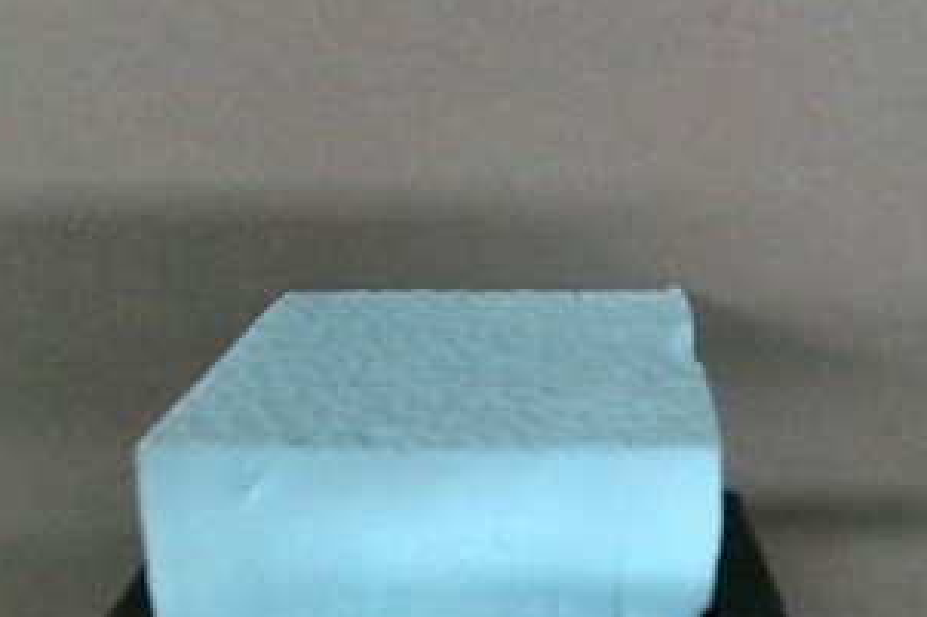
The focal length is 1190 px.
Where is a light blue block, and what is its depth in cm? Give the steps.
Pixel: (431, 511)
Endpoints: (151, 584), (710, 584)
Size in pixels = 710 - 151 = 559 px
Physical size ~ 5.6 cm
Distance from the camera = focal length * physical size / size in pixels = 1190 * 5.6 / 559 = 11.9 cm
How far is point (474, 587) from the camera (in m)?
0.118
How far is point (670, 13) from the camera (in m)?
0.162
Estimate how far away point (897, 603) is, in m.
0.170
